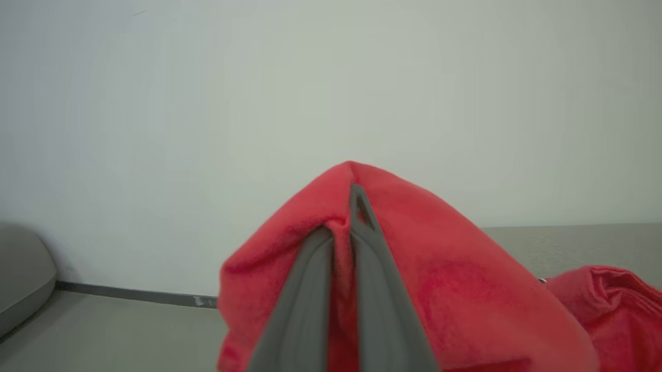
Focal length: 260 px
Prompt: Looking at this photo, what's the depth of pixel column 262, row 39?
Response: 46.3 cm

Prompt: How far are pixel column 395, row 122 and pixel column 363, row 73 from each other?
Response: 10.8 cm

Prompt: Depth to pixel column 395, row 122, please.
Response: 48.9 cm

